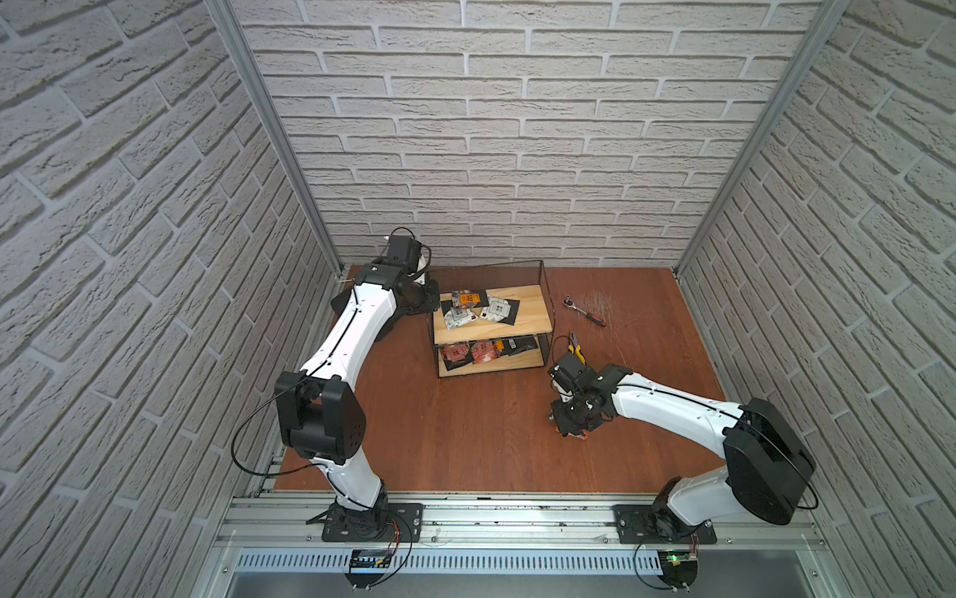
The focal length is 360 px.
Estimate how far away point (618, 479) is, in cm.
81.8
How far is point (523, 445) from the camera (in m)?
0.865
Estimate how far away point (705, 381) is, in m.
0.976
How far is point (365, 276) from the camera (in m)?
0.599
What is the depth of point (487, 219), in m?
1.124
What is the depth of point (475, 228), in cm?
115.6
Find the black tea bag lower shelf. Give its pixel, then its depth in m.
(512, 345), 1.009 m
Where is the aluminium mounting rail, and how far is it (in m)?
(453, 525), 0.766 m
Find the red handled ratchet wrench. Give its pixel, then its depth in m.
(568, 300), 1.120 m
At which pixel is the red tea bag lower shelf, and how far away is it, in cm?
(451, 352), 99.4 cm
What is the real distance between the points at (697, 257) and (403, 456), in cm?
107.5
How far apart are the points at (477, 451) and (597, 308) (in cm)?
56.6
